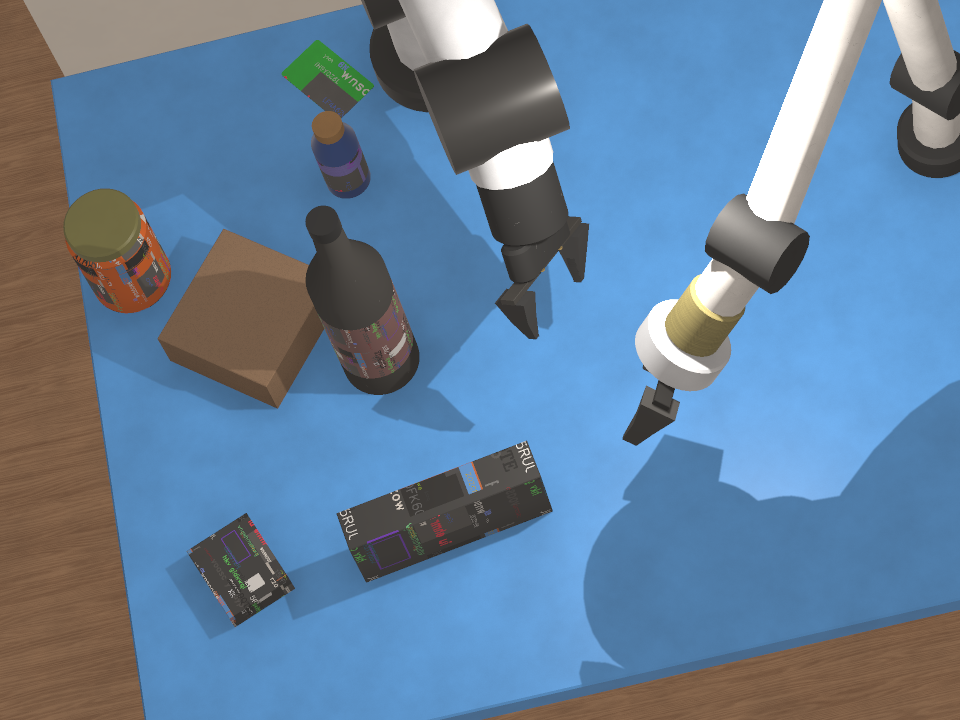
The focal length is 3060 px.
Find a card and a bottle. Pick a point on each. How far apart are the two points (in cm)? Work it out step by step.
Card: at (327, 79), depth ≈ 313.1 cm
Bottle: at (339, 156), depth ≈ 299.6 cm
Offset in the image plane ≈ 9.0 cm
Depth offset = 313.1 - 299.6 = 13.5 cm
Total distance = √(offset in the image plane² + depth offset²) = √(9.0² + 13.5²) = 16.2 cm
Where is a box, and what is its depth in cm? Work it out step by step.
Position in the image: (240, 570)
Edges: (216, 532), (264, 607)
Size in the image = √((264 - 216)² + (607 - 532)²) = 89 px
True size ≈ 8.7 cm
Depth = focal length · true size / size in the image = 3060 · 8.7 / 89 = 299.1 cm
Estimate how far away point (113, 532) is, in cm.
393.1
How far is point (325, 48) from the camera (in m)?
3.146
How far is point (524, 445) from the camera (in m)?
2.835
